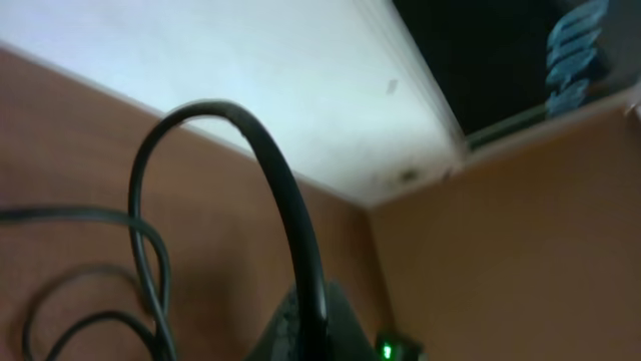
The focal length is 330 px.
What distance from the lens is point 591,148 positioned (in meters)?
0.875

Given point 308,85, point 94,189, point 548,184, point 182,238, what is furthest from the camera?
point 548,184

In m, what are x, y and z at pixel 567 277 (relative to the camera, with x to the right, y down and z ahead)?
(0.638, 0.249, 0.834)

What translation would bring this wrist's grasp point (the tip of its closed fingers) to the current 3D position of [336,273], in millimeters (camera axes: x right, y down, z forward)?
(39, 202, 737)

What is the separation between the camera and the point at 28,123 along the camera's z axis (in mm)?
380

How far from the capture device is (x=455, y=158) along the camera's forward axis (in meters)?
0.953

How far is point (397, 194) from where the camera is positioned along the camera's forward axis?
3.690 ft

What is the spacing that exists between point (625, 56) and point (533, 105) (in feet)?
0.608

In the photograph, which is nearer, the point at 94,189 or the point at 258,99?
the point at 94,189

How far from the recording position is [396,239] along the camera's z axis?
3.642 feet

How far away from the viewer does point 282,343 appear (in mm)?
60

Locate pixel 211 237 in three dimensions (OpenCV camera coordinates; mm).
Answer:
(-183, 94, 544)

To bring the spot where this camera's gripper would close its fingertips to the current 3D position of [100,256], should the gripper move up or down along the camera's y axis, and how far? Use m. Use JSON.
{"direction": "down", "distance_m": 0.057}

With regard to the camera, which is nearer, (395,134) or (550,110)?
(395,134)

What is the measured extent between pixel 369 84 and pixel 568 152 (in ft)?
2.265

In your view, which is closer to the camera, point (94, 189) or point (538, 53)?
point (94, 189)

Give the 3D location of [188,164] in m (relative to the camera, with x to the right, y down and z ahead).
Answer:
(-0.229, -0.028, 0.561)

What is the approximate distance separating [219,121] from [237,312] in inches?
13.07

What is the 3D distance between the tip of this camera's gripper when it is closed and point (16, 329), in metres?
0.373

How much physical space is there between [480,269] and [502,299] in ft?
0.311

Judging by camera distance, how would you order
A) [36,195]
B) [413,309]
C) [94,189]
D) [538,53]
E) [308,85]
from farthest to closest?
[413,309] → [538,53] → [308,85] → [94,189] → [36,195]

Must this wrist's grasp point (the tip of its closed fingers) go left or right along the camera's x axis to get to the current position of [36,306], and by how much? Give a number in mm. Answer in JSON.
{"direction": "left", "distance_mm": 286}

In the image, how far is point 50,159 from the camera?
385 millimetres

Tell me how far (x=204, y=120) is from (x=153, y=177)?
0.147 m

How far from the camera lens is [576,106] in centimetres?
84.8

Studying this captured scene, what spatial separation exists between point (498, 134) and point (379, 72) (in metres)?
0.530

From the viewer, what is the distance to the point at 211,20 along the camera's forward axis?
0.409m
